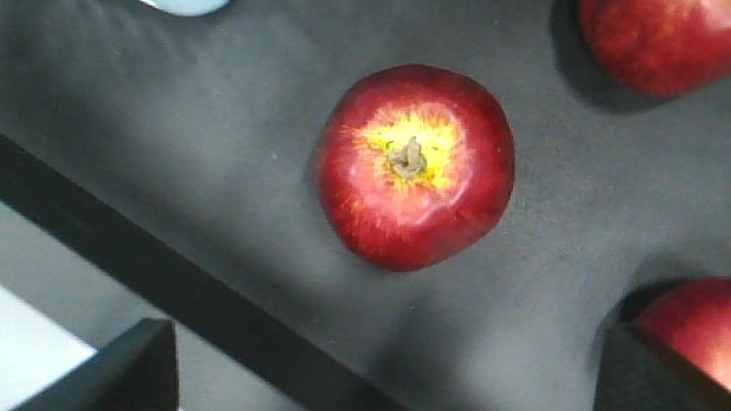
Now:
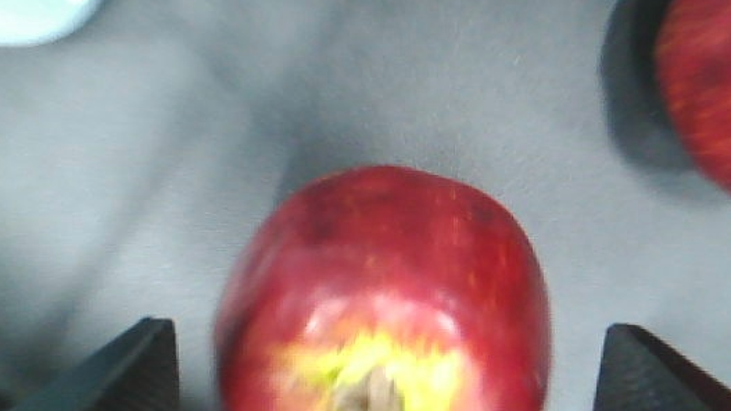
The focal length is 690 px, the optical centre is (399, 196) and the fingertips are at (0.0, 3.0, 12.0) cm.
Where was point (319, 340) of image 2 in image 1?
[380, 125]
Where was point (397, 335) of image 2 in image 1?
[421, 117]
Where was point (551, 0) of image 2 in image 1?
out of view
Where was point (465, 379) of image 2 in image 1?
[458, 138]
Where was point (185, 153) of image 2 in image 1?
[289, 85]
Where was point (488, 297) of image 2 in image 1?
[471, 103]
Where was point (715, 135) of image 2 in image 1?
[606, 39]
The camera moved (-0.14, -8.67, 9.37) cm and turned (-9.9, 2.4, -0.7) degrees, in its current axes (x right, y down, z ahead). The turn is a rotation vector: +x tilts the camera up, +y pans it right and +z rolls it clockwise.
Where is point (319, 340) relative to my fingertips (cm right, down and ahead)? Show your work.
Match in image 1: (380, 125)
Lens distortion: small
Without the rotation = (380, 125) rotated by (9.9, -2.4, 0.7) degrees = (351, 0)
Parallax in y = 0 - 340 = -340 px
Pixels from centre = 0 - 196 = -196 px
Depth = (focal length · move down - pixels from centre · move ahead) / parallax = (690 · (-8.67) - (-196) · 9.37) / (-340) = (-5982.3 - (-1836.52)) / (-340) = -4145.78 / (-340) = 12.2 cm
Right of the camera = (x - centre x) · depth / focal length = (319 - 399) · 12.2 / 690 = -1.4 cm
Down from the camera = (y - centre y) · depth / focal length = (340 - 196) · 12.2 / 690 = 2.5 cm
From the fingertips = (right, down, depth) - fingertips = (-1.4, 2.5, 12.2) - (0.0, 3.0, 12.0) = (-1.4, -0.5, 0.2) cm
If I closed now, would that point be between the fingertips? yes
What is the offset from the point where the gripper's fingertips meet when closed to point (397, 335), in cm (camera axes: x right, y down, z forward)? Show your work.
Match in image 1: (421, 117)
Lens distortion: small
Without the rotation = (421, 117) rotated by (9.9, -2.4, 0.7) degrees = (394, -7)
Parallax in y = -7 - 335 = -342 px
Pixels from centre = -7 - 196 = -203 px
Depth = (focal length · move down - pixels from centre · move ahead) / parallax = (690 · (-8.67) - (-203) · 9.37) / (-342) = (-5982.3 - (-1902.11)) / (-342) = -4080.19 / (-342) = 11.9 cm
Right of the camera = (x - centre x) · depth / focal length = (397 - 399) · 11.9 / 690 = 0.0 cm
Down from the camera = (y - centre y) · depth / focal length = (335 - 196) · 11.9 / 690 = 2.4 cm
From the fingertips = (right, down, depth) - fingertips = (0.0, 2.4, 11.9) - (0.0, 3.0, 12.0) = (0.0, -0.6, -0.1) cm
If I closed now, would that point be between the fingertips? yes
